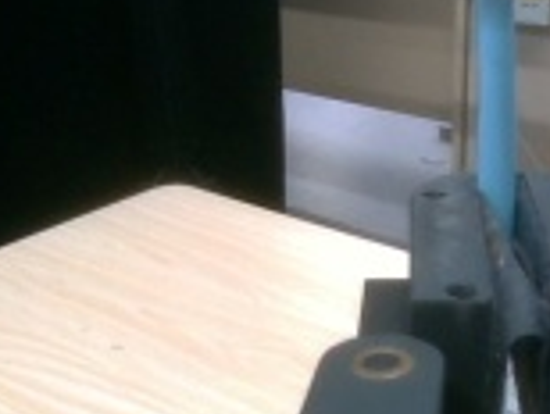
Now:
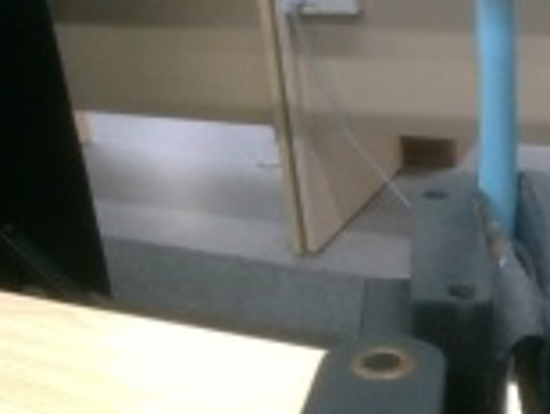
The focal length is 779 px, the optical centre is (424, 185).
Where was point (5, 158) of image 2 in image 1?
[219, 118]
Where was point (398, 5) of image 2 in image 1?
out of view
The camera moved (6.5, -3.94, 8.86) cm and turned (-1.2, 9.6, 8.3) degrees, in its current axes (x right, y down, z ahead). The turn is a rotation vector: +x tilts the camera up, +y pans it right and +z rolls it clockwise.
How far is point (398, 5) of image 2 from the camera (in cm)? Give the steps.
Match in image 1: out of view, so can't triangulate
Estimated depth ≈ 149.2 cm
